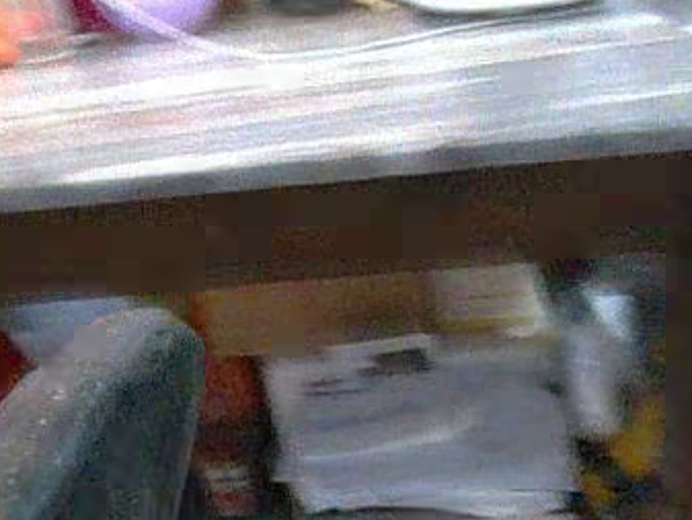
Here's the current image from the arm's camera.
Which is the more faraway one, pixel column 448, row 146 or pixel column 25, row 467?
A. pixel column 448, row 146 B. pixel column 25, row 467
Answer: A.
Which is the more faraway one, pixel column 612, row 426 or pixel column 253, row 169?
A. pixel column 612, row 426 B. pixel column 253, row 169
Answer: A.
Which is the more faraway one, pixel column 79, row 142 or pixel column 212, row 21?
A. pixel column 79, row 142 B. pixel column 212, row 21
Answer: B.
For this image, determine the depth of pixel column 621, row 463.
A. 103.4 centimeters B. 217.2 centimeters C. 49.3 centimeters
Answer: A.
Tell me how far it is between pixel column 212, row 21 and pixel column 253, row 169.
A. 34.2 centimeters B. 59.9 centimeters C. 19.5 centimeters D. 105.0 centimeters
Answer: B.
What is the direct line distance between pixel column 79, row 142 and pixel column 25, row 467?
A. 186.3 centimeters B. 101.3 centimeters C. 55.1 centimeters
Answer: C.
